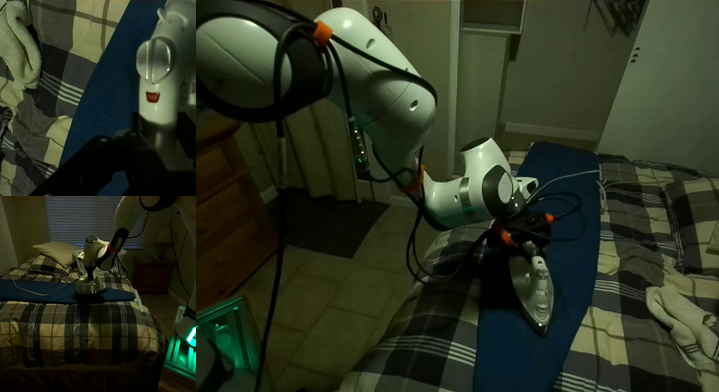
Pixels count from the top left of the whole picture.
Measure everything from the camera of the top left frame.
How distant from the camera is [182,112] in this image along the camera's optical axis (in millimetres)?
154

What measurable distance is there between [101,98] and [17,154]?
373mm

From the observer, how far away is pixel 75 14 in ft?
1.183

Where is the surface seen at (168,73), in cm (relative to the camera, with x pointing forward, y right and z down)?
(13.5, 5.0, -1.7)

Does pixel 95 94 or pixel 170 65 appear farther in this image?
pixel 95 94

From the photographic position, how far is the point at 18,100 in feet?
1.733

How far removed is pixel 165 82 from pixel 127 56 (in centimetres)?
16.0

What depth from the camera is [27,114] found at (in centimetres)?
49.9

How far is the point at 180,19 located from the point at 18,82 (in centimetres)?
42.5

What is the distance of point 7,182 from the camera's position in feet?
2.100

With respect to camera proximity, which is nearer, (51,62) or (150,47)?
(150,47)

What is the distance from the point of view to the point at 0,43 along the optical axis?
43.8 cm

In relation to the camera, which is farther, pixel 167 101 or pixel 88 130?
pixel 88 130

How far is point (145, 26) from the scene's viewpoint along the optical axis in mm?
268

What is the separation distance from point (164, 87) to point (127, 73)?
157 millimetres

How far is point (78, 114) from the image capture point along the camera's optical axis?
0.357m

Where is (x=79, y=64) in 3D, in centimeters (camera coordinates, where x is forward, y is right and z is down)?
(37.7, -3.2, -6.2)
